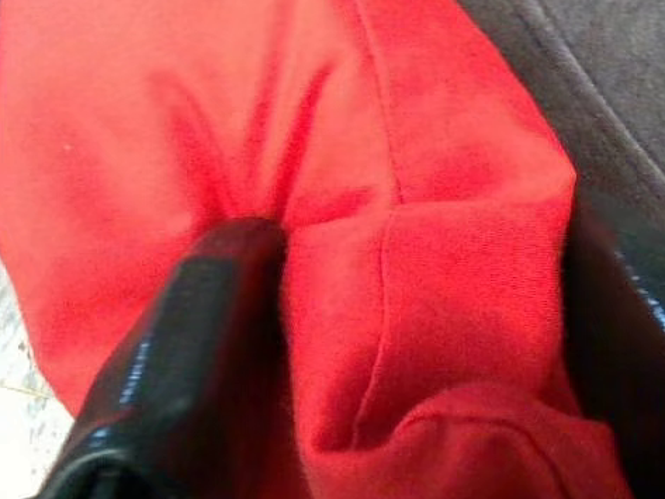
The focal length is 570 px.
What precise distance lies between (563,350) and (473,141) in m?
0.03

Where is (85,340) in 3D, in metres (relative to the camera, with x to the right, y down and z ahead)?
(-0.044, 0.016, 0.103)

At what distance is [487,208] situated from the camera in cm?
7.8

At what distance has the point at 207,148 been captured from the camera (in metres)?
0.10

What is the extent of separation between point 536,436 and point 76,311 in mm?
82

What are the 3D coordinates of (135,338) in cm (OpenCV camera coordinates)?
(-2.2, 1.0, 6.6)

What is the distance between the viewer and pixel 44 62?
0.12 meters

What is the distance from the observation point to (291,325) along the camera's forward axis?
3.12 inches

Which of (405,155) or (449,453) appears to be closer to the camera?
(449,453)

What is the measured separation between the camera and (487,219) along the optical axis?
7.7 centimetres

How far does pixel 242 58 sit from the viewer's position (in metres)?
0.11

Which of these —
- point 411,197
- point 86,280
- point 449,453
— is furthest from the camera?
point 86,280

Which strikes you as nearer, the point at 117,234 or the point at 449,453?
the point at 449,453

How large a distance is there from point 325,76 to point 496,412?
0.06 m

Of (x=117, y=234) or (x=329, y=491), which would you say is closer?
(x=329, y=491)

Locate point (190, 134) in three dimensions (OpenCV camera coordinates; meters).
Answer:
(-0.026, -0.021, 0.107)

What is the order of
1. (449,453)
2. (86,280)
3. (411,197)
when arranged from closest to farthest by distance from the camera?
(449,453) → (411,197) → (86,280)

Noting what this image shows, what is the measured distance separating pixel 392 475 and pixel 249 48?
0.08 meters

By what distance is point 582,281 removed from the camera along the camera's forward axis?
0.07 meters

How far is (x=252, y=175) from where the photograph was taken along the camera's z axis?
0.10 metres

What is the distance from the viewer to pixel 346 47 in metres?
0.10

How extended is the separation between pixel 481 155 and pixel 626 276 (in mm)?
30

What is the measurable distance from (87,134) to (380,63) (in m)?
0.06
